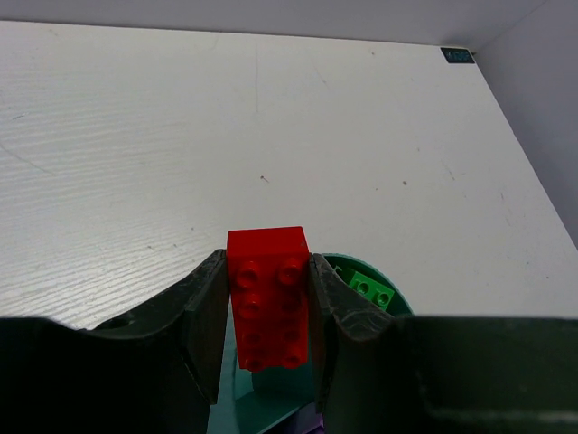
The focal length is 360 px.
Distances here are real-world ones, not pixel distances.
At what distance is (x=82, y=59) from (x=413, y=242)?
0.382 m

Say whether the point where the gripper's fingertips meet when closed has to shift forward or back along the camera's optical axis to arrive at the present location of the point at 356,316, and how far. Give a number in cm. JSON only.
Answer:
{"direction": "back", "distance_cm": 6.9}

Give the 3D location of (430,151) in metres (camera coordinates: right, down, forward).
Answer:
(0.212, -0.099, 0.505)

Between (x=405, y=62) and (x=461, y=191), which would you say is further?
(x=405, y=62)

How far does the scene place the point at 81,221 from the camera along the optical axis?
0.249m

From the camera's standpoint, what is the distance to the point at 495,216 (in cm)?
53.9

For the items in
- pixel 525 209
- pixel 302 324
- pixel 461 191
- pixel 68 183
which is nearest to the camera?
pixel 302 324

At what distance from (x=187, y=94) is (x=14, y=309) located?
0.219 metres

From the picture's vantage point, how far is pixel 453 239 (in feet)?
1.528

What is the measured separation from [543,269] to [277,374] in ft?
1.764

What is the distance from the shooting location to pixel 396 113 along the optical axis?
0.493 metres

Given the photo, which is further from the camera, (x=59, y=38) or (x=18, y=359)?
(x=59, y=38)

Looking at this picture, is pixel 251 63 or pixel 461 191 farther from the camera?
pixel 461 191

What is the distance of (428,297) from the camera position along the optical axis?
40.5 centimetres

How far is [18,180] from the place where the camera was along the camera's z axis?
23.8cm

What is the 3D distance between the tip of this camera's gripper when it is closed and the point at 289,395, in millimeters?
103

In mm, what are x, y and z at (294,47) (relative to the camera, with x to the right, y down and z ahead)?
(15, -209, 427)

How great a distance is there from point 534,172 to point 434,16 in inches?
13.89

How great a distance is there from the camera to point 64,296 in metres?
0.230

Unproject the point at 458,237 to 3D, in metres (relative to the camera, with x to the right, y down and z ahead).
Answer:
(0.236, 0.023, 0.473)

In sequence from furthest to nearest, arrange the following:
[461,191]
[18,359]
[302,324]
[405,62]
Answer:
1. [405,62]
2. [461,191]
3. [302,324]
4. [18,359]

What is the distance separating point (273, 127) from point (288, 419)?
0.274 meters

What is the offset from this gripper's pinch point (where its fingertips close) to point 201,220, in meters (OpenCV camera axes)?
(-0.062, -0.017, 0.146)

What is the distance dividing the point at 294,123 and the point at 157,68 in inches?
5.78

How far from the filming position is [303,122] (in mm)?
394

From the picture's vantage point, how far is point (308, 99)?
1.344 feet

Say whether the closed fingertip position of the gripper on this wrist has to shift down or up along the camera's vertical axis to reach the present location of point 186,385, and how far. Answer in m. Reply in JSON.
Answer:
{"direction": "down", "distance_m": 0.021}
